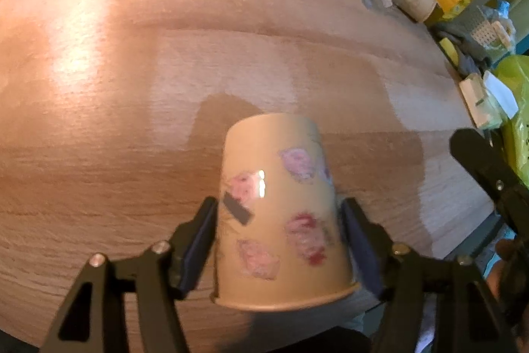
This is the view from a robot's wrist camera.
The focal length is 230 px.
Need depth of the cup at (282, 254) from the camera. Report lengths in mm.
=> About 75 millimeters
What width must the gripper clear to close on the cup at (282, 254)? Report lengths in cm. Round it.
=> About 5 centimeters
